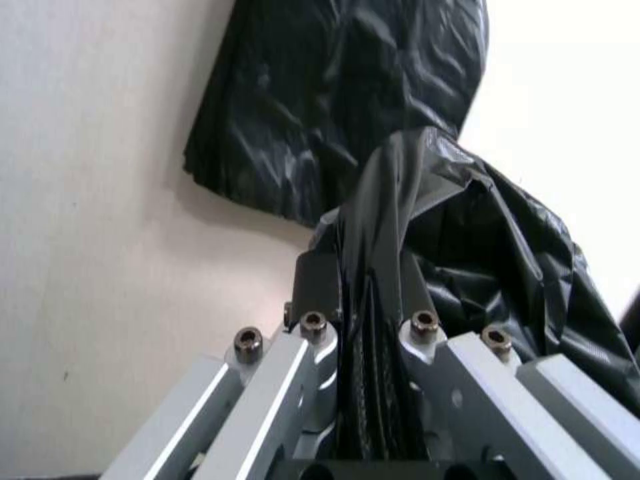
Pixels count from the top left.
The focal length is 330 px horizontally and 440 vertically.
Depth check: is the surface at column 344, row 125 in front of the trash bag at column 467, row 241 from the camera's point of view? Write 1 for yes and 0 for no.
0
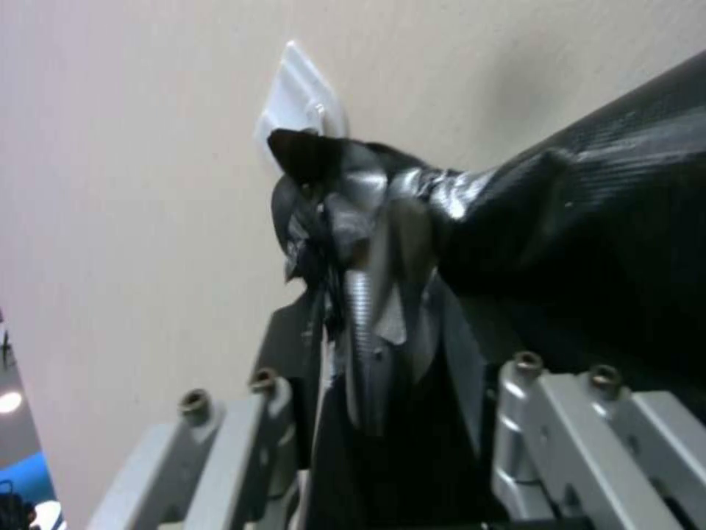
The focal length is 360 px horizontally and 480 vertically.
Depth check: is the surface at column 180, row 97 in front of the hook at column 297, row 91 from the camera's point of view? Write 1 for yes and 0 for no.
0
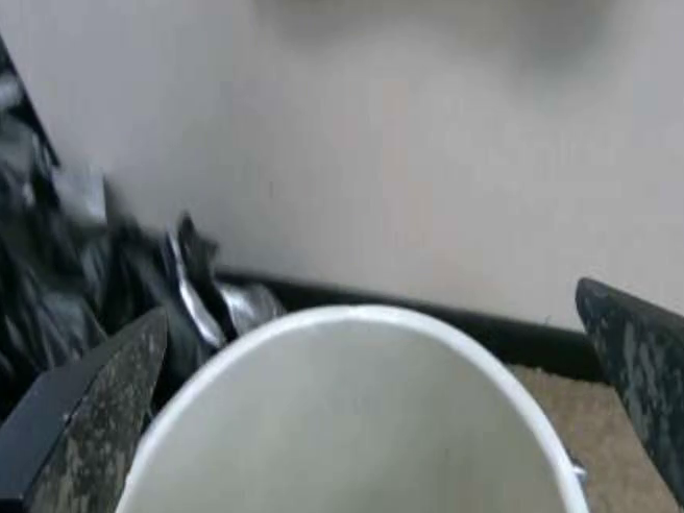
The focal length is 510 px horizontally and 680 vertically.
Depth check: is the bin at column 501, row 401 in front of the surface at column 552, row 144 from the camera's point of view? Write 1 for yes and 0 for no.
1
